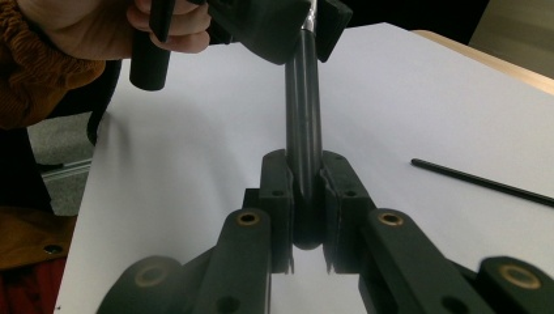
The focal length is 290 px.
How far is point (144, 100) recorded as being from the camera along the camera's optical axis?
34.2 centimetres

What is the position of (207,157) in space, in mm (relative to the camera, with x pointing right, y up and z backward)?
(-63, -1, -259)

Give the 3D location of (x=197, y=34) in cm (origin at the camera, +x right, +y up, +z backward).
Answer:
(-5.6, 8.7, -20.2)

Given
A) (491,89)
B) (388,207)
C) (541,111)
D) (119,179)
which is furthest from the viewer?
(491,89)

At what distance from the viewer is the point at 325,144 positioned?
0.27 metres

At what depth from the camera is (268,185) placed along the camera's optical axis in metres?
0.08

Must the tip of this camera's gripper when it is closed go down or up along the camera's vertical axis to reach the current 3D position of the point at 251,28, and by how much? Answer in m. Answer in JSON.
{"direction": "up", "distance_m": 0.052}

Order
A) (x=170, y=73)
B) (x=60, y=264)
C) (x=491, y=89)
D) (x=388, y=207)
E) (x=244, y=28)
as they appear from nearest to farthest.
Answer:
(x=244, y=28), (x=388, y=207), (x=60, y=264), (x=491, y=89), (x=170, y=73)

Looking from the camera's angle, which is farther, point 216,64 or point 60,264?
point 216,64

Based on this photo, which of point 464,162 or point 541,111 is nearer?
point 464,162

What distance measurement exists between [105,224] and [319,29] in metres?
0.20

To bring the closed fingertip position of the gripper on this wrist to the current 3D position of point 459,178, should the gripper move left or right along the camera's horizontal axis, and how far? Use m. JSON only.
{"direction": "right", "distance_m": 0.141}

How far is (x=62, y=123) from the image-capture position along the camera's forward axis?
149.3cm

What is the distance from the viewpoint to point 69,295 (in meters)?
0.17

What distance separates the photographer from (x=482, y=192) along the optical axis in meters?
0.22

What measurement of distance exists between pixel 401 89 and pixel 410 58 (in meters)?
0.11

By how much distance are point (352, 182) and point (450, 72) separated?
388 mm

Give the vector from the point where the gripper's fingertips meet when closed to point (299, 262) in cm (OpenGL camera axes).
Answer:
(0.6, -6.1, -6.8)

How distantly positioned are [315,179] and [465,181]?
0.657 feet

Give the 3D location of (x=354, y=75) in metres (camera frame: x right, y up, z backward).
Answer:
(0.105, 0.109, -0.381)

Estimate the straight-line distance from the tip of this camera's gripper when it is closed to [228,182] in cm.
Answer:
13.3

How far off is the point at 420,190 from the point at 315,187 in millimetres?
170

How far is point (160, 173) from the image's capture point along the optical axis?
0.802 ft

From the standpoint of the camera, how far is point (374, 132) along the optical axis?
0.28 meters

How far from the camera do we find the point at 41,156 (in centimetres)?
128.5

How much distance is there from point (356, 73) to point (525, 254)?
0.27 metres

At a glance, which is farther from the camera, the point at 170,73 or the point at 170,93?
the point at 170,73
